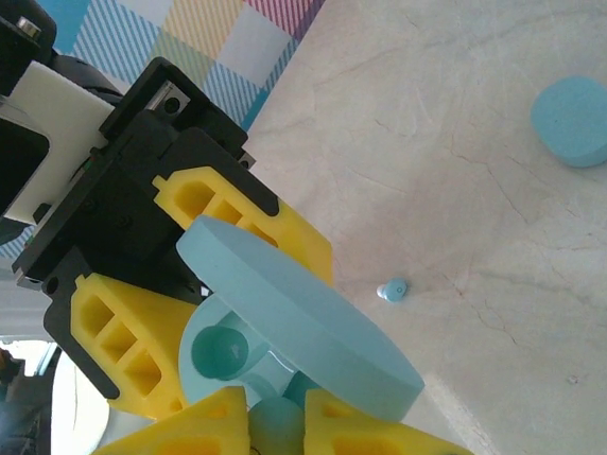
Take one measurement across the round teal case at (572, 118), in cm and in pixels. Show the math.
Actual size ≈ 5.8 cm
Edges: (572, 76), (572, 167)
Size in the image = 167 − 76 = 91 px
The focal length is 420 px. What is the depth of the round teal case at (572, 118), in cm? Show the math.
Distance from the camera = focal length × actual size ÷ size in the image = 420 × 5.8 ÷ 91 = 26.8 cm
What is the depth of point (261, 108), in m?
0.620
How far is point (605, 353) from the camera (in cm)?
23.8
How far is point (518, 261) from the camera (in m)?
0.287
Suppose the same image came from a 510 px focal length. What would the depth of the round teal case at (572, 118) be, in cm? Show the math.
Distance from the camera = focal length × actual size ÷ size in the image = 510 × 5.8 ÷ 91 = 32.5 cm
